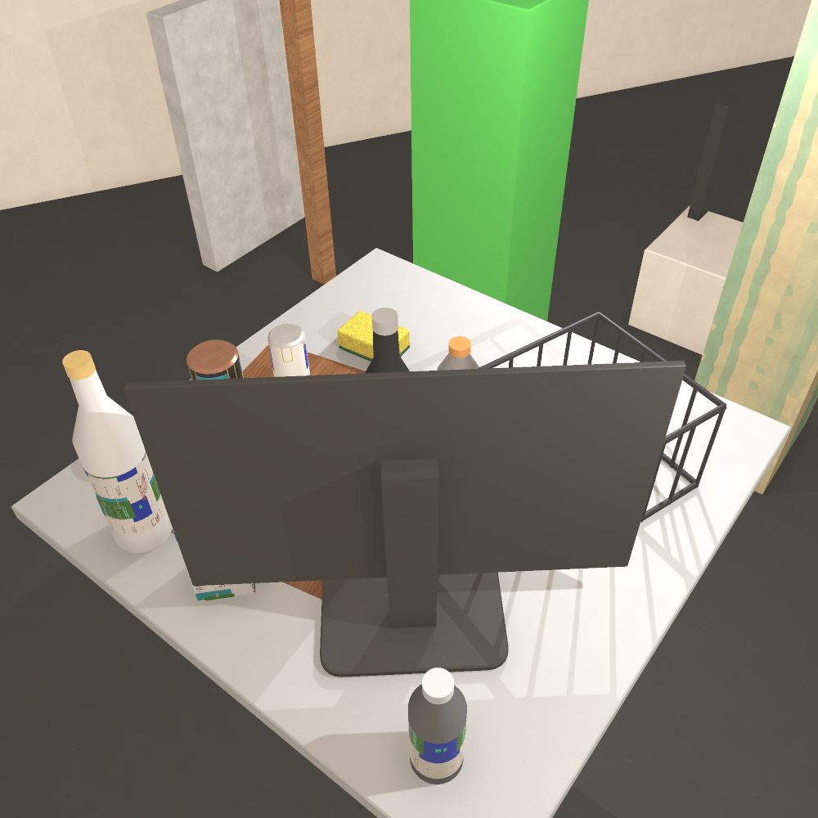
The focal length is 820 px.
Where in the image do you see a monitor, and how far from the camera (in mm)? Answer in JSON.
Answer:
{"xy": [330, 456], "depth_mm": 801}

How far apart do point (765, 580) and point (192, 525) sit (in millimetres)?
1546

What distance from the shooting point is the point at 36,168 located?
315.2 centimetres

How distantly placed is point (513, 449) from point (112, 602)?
1.44 meters

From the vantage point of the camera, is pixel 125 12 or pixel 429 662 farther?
pixel 125 12

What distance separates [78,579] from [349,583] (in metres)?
1.21

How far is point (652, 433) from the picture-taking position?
798 mm

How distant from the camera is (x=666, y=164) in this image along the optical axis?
3.38 meters

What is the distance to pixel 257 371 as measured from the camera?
1325 millimetres

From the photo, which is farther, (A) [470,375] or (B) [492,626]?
(B) [492,626]

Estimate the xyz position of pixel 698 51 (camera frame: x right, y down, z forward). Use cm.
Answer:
(137.7, -170.1, 392.3)

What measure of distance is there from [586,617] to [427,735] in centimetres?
29.8

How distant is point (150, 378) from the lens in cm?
249.1

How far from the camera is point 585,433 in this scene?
31.29 inches

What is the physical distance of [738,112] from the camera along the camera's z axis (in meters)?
3.71

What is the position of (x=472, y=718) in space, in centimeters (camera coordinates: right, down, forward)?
(7.0, 34.2, 90.9)

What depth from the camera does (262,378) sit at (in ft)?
2.41

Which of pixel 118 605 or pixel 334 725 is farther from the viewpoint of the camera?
pixel 118 605
